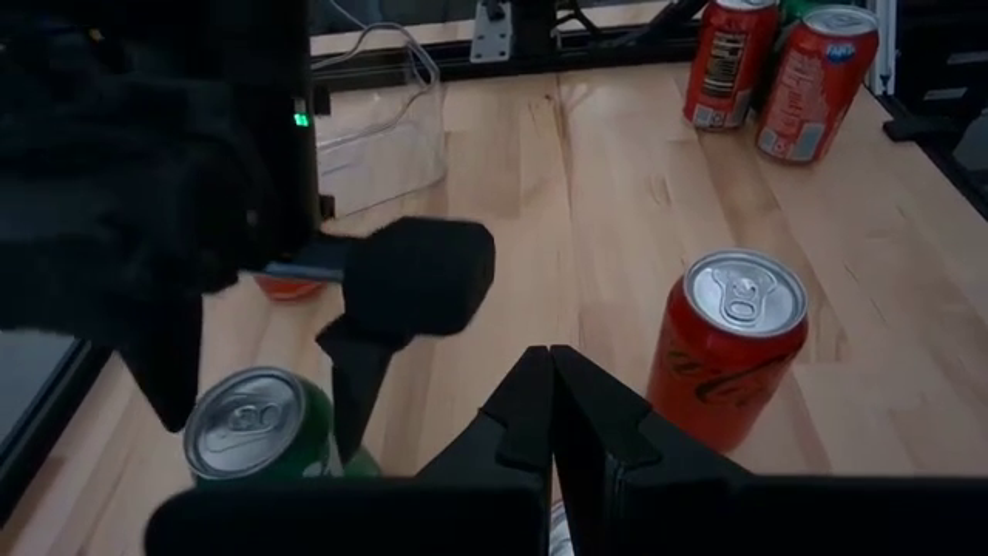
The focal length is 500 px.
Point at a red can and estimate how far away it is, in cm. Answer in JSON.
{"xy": [729, 348], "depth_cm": 22.8}
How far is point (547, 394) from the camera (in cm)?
8.0
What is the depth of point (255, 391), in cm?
23.3
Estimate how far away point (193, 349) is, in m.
0.227
